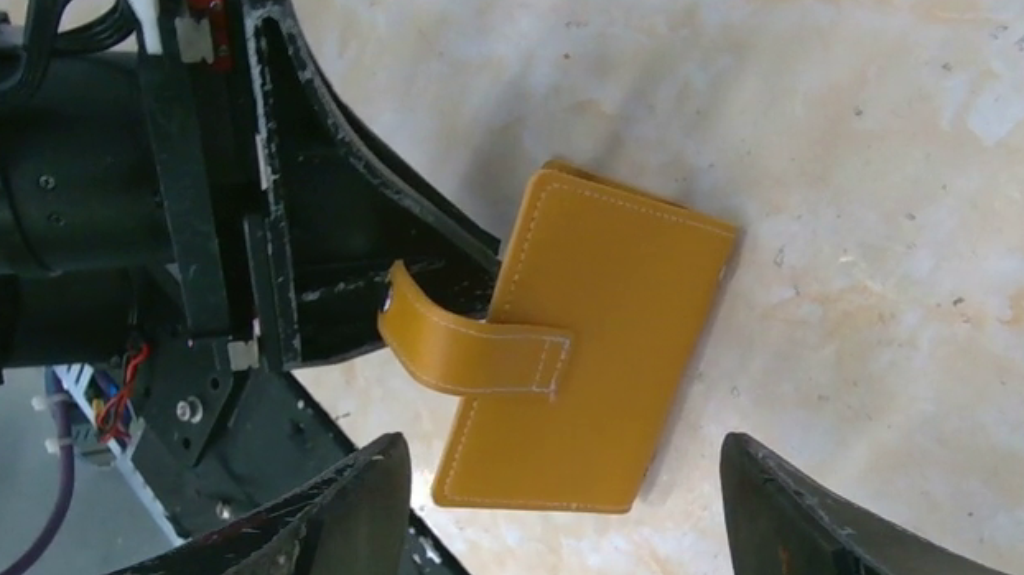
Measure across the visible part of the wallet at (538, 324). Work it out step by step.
True span ≈ 10.6 cm
Edges: (472, 507), (593, 176)
Apparent span = √((593 − 472)² + (507 − 176)²) = 352 px
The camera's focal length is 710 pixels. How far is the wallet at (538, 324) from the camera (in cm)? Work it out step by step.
Depth = focal length × true span ÷ apparent span = 710 × 10.6 ÷ 352 = 21.4 cm
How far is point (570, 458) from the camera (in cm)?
23.0
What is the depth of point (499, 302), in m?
0.197
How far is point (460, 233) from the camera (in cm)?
21.7
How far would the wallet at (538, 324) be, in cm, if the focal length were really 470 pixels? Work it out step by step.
Depth = focal length × true span ÷ apparent span = 470 × 10.6 ÷ 352 = 14.2 cm
